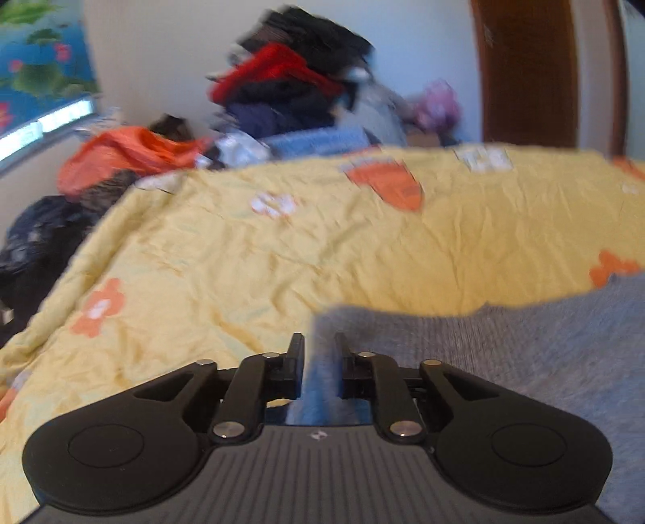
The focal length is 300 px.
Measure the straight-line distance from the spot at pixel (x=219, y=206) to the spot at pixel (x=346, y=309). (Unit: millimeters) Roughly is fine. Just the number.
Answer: 261
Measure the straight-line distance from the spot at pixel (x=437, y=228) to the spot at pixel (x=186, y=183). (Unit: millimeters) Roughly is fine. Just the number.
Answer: 417
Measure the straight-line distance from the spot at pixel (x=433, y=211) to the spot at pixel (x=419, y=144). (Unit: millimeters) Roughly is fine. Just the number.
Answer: 1470
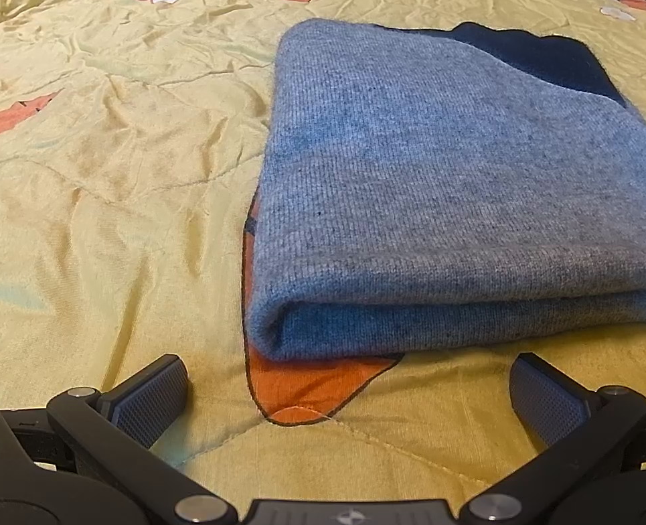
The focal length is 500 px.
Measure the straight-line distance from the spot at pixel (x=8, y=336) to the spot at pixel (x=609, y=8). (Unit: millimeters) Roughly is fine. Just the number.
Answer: 738
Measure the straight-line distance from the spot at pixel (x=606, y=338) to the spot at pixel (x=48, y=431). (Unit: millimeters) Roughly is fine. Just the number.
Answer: 164
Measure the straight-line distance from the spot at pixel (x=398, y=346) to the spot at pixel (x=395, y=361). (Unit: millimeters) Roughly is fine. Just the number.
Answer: 5
